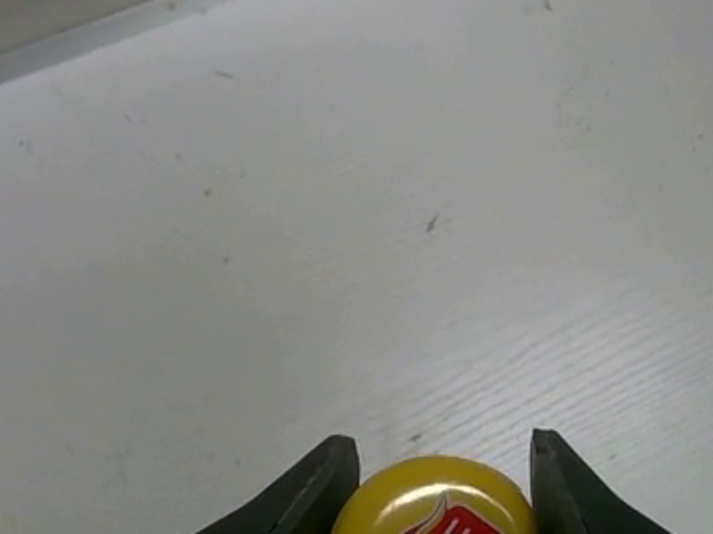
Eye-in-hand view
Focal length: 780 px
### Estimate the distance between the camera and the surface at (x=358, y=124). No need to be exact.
About 35 centimeters.

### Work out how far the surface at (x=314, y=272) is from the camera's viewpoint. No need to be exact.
It's 33 centimeters away.

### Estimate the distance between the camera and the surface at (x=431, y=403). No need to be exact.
Depth: 31 centimeters.

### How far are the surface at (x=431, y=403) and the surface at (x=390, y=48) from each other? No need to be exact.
About 16 centimeters, straight-line.

